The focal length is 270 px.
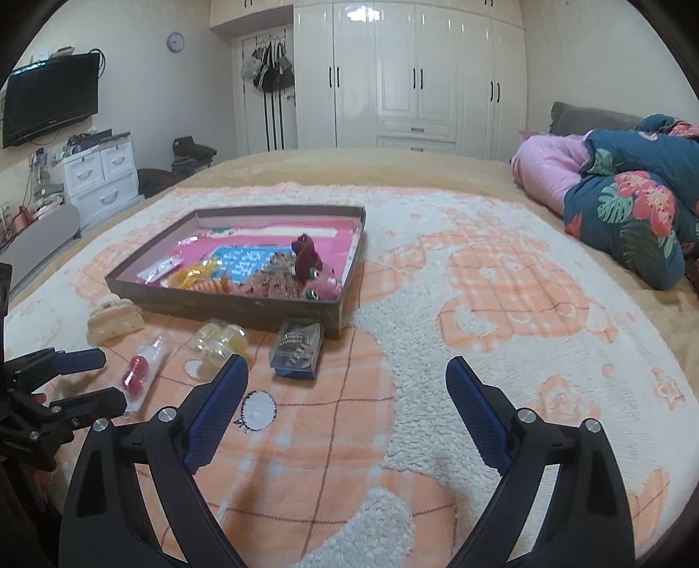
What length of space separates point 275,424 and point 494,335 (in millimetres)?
187

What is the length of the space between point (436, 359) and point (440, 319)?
0.159 ft

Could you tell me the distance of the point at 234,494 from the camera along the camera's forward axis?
0.10 meters

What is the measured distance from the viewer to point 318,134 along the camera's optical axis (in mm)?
2354

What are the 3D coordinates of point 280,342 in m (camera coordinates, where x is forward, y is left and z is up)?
(0.188, 0.048, -0.039)

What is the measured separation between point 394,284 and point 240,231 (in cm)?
26.8

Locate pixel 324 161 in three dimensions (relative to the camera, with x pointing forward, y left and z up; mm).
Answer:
(1031, 94, 527)

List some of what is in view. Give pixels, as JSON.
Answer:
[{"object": "small clear box", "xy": [297, 348]}]

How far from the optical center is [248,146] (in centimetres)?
296.0

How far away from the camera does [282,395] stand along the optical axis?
16.9 centimetres

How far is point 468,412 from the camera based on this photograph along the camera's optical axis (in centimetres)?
8.5

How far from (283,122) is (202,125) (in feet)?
3.28

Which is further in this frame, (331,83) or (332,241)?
(331,83)

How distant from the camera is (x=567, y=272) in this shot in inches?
11.29

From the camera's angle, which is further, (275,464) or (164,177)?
(164,177)

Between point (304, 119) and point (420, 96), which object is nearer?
point (420, 96)

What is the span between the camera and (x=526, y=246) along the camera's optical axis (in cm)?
34.8

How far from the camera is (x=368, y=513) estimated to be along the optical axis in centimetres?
9.9
